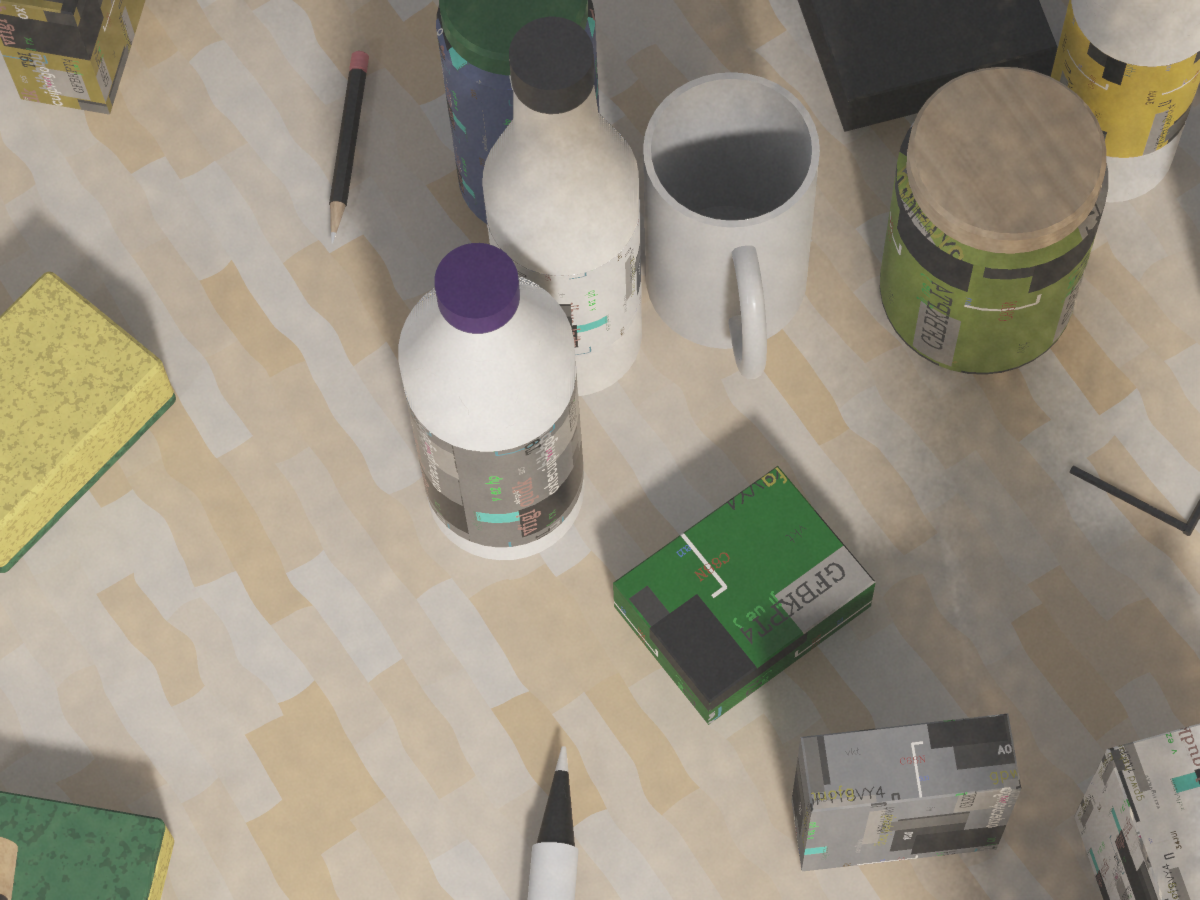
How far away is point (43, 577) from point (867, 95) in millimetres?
406

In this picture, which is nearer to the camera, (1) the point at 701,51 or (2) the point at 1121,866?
(2) the point at 1121,866

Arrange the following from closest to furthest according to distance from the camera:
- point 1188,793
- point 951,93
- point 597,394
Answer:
point 1188,793 → point 951,93 → point 597,394

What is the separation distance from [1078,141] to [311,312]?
1.107 feet

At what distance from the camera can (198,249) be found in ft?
4.039

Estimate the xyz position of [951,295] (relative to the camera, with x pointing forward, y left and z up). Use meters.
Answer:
(1.133, -0.141, 0.062)

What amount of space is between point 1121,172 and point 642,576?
10.81 inches

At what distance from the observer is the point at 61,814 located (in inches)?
43.47

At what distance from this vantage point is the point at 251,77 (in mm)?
1264

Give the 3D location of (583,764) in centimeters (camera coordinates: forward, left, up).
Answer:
(113.7, 0.7, -12.6)

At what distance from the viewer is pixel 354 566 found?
1.172m

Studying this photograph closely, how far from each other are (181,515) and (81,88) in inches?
7.92

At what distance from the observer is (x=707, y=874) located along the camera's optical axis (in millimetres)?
1118

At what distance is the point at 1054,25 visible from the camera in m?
1.265

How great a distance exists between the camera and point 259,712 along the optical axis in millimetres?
1148

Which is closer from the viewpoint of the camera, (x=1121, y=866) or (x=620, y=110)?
(x=1121, y=866)

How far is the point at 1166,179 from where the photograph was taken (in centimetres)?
123.3
